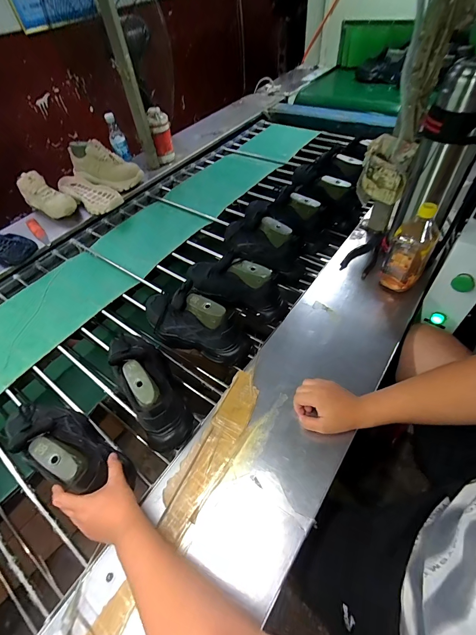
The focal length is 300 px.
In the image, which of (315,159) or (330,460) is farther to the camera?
(315,159)

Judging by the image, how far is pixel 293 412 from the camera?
1.845 feet

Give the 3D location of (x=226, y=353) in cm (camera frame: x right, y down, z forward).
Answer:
(-2.6, 8.1, 67.0)

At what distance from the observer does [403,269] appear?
2.208 feet

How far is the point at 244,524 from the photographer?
47.0 cm

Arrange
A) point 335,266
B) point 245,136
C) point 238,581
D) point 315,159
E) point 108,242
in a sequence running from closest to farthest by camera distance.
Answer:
point 238,581, point 335,266, point 108,242, point 315,159, point 245,136

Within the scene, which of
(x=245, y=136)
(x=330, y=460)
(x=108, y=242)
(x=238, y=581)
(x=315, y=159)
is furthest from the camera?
(x=245, y=136)

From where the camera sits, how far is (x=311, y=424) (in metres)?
0.524

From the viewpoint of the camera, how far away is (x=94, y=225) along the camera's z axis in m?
1.138

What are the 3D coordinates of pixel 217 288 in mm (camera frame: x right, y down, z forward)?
(-52, -74, 756)

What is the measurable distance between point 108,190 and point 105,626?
4.109 feet

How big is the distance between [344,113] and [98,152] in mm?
1235

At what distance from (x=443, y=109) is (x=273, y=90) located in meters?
1.835

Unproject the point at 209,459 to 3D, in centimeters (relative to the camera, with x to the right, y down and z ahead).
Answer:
(-5.0, 25.2, 52.8)

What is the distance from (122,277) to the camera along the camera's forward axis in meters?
0.921

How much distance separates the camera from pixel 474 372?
41.4 cm

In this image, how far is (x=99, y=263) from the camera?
3.246 feet

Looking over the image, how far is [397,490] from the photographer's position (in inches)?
43.24

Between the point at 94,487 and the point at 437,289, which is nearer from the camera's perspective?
the point at 94,487

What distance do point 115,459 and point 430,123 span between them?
2.812 feet

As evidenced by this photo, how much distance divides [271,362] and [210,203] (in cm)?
83.0

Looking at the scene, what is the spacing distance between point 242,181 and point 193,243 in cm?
49.0

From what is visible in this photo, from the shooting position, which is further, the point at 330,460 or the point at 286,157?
the point at 286,157
